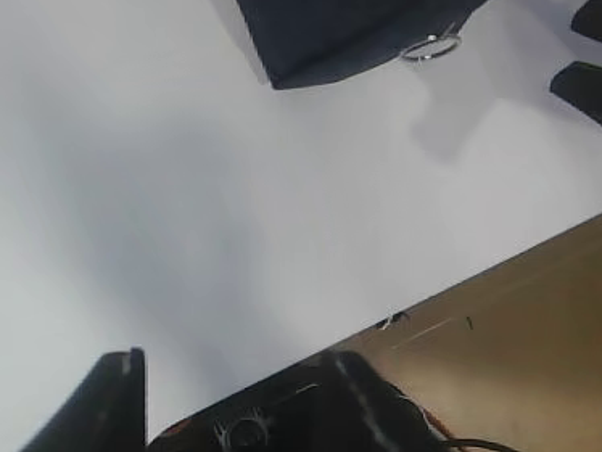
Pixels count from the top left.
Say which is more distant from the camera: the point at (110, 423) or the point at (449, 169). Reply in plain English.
It would be the point at (449, 169).
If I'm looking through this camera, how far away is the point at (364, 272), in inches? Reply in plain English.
The point at (364, 272) sits about 17.7 inches away.
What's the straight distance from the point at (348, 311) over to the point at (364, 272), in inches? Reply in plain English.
Approximately 0.9 inches.
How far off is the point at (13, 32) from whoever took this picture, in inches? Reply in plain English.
Close to 15.5 inches.
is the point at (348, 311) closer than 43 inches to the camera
Yes
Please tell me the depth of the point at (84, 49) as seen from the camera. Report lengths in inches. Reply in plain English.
I'd say 16.0 inches.
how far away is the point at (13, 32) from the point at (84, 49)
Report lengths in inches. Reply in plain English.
~1.4 inches
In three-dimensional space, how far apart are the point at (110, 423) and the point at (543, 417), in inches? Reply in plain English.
About 54.2 inches.
